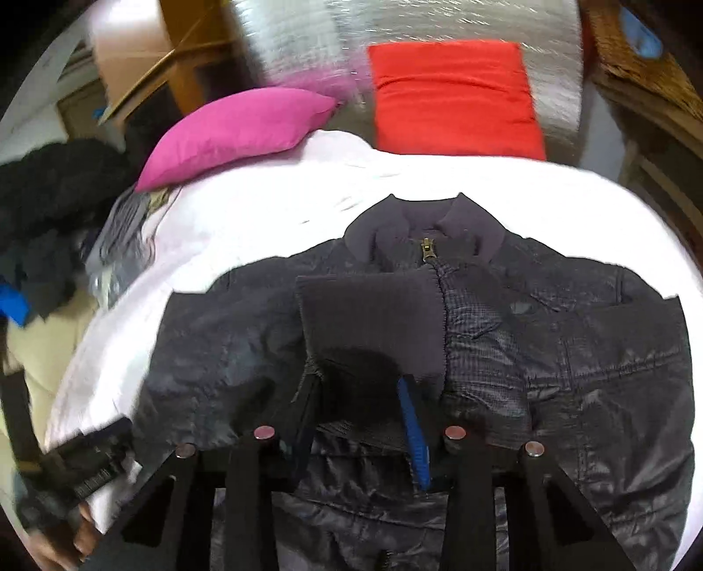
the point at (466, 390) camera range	131 millimeters.
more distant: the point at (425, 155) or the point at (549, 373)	The point at (425, 155).
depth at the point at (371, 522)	121 millimeters.
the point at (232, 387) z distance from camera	164 millimeters.
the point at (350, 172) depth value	393 millimeters.
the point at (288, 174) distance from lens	385 millimeters.
